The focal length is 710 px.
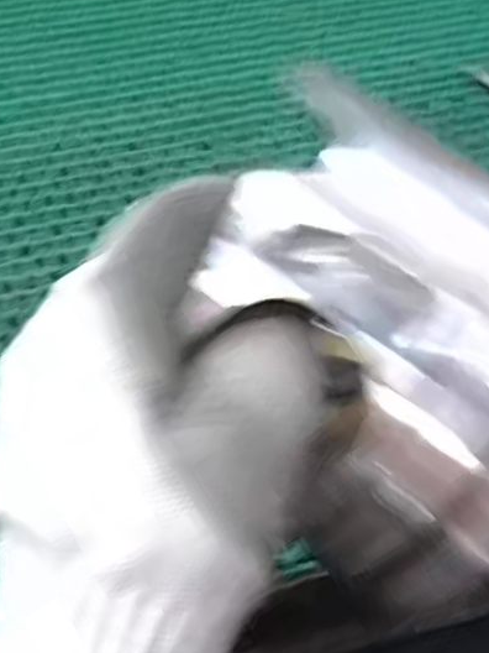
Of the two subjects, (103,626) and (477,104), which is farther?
(477,104)

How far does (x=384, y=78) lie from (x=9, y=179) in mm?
246

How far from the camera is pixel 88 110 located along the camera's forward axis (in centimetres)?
42.3

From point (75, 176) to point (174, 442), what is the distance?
292 millimetres

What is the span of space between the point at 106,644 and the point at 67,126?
1.112 feet

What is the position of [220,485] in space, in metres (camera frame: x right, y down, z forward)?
(-0.005, 0.030, 0.136)

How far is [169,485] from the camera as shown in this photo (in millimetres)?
134

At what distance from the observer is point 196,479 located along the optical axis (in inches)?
5.29

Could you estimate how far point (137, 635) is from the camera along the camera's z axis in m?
0.137

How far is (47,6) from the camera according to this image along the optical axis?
481 mm

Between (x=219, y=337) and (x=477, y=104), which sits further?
(x=477, y=104)

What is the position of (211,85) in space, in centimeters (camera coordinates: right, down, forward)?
(-2.1, -15.1, 44.5)

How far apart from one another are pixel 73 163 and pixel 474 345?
11.30 inches

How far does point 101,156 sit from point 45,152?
33 mm

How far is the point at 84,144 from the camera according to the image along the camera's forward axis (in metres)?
0.408

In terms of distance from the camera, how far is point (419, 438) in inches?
6.86

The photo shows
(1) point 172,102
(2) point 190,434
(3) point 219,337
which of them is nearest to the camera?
(2) point 190,434

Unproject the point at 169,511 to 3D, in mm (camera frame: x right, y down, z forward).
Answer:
(-14, 35, 133)

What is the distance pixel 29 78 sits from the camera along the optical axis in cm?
43.8

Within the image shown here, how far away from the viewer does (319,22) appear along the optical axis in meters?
0.495

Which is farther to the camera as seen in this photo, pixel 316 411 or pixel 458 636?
pixel 458 636

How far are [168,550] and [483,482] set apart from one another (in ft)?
0.265

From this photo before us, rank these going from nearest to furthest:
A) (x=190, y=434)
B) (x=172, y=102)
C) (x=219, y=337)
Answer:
(x=190, y=434), (x=219, y=337), (x=172, y=102)
